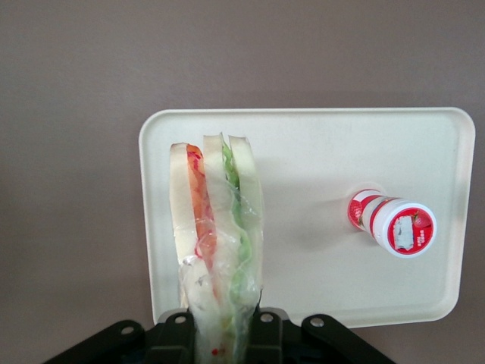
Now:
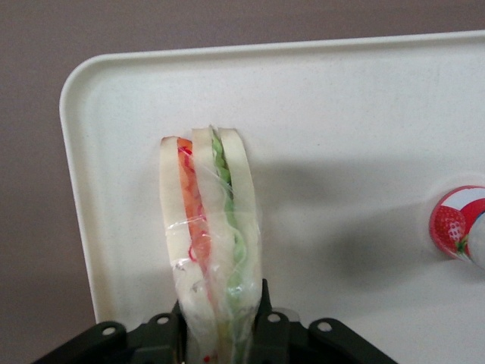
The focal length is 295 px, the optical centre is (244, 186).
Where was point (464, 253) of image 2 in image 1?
[362, 225]
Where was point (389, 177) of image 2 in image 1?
[325, 183]
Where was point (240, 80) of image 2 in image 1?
[243, 126]
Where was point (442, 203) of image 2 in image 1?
[353, 198]
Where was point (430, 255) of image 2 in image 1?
[348, 229]
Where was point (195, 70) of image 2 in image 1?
[217, 119]
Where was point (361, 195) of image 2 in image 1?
[309, 193]
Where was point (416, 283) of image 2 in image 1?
[340, 246]
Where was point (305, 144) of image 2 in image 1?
[278, 163]
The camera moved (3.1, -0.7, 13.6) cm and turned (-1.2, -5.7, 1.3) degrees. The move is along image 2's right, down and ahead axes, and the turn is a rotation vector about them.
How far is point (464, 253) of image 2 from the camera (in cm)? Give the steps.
Same point in image 1: (362, 225)
Lens distortion: small
Without the rotation = (362, 225) rotated by (1.2, 5.7, -1.3) degrees = (398, 217)
Parallax in x = 398 - 464 = -66 px
Pixels from centre = 398 - 244 = 154 px
Depth = (focal length * move right - pixels from centre * move ahead) / parallax = (295 * 3.1 - 154 * 13.6) / (-66) = (914.5 - 2094.4) / (-66) = -1179.9 / (-66) = 17.9 cm
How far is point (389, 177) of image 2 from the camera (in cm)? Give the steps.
Same point in image 1: (325, 183)
Lens distortion: small
Without the rotation = (325, 183) rotated by (1.2, 5.7, -1.3) degrees = (357, 174)
Parallax in x = 357 - 389 = -32 px
Pixels from centre = 357 - 244 = 113 px
Depth = (focal length * move right - pixels from centre * move ahead) / parallax = (295 * 3.1 - 113 * 13.6) / (-32) = (914.5 - 1536.8) / (-32) = -622.3 / (-32) = 19.4 cm
